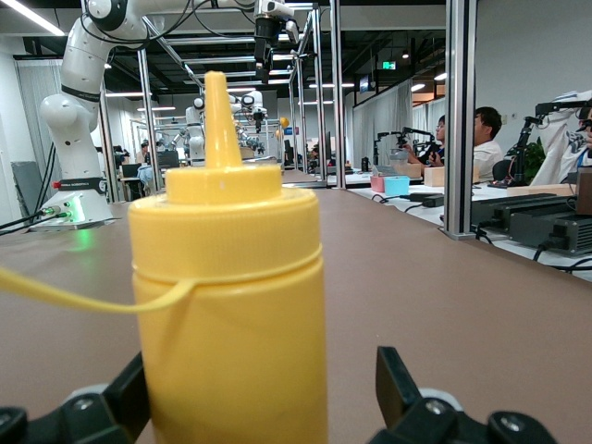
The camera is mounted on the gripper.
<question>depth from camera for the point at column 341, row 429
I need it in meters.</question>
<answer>0.228 meters</answer>
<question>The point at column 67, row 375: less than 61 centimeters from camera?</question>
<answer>Yes</answer>
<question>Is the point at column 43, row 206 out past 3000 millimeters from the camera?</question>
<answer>No</answer>
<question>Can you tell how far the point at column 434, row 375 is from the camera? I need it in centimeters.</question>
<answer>27.9 centimeters</answer>
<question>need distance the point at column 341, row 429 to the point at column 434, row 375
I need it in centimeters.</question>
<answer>9.5 centimeters</answer>
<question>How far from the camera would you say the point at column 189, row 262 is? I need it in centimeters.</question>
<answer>9.3 centimeters</answer>
